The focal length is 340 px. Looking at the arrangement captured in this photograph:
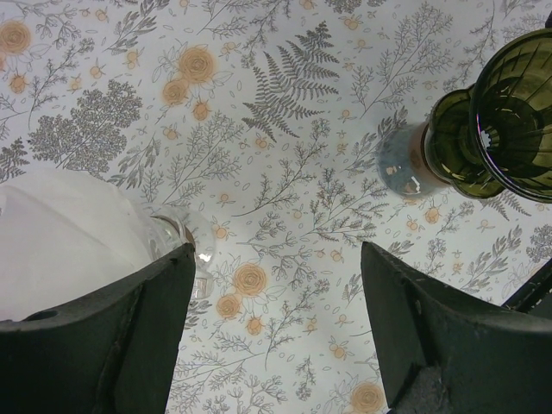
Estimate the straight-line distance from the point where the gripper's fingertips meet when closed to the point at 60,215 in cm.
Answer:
12.1

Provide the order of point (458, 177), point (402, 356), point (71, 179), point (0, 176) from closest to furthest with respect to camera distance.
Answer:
point (402, 356) → point (71, 179) → point (458, 177) → point (0, 176)

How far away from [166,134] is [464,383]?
0.398 meters

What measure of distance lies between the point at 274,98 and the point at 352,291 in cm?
25.0

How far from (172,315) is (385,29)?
1.377 ft

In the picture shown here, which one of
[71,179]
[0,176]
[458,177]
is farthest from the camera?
[0,176]

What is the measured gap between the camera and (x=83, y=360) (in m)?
0.066

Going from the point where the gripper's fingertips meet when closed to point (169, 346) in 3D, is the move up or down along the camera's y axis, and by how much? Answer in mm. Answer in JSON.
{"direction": "down", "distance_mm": 28}

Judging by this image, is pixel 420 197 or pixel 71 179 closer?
pixel 71 179

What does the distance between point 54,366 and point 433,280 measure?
0.095 m

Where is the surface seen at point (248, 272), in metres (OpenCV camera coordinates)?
(-0.039, 0.078, 0.404)

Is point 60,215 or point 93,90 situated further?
point 93,90

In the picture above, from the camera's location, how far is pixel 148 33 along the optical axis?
1.321 ft

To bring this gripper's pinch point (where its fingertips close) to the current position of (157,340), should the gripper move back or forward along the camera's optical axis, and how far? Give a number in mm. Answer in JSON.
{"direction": "back", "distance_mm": 44}

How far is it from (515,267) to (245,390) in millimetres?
360

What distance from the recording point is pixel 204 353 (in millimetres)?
402

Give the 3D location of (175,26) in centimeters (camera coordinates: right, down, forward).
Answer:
(-12.7, -21.9, 40.3)

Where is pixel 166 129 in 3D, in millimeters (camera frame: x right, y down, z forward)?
(-138, -93, 403)

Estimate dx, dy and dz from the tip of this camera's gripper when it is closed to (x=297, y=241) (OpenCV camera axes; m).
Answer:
(0.022, 0.021, 0.256)

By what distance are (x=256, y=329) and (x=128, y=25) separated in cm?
39.6

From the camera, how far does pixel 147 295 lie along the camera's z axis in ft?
0.317

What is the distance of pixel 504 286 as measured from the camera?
40.9 centimetres

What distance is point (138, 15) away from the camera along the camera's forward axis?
403 millimetres

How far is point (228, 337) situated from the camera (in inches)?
15.85

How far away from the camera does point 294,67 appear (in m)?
0.406

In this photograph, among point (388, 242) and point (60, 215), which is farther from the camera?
point (388, 242)

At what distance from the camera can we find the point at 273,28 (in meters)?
0.406
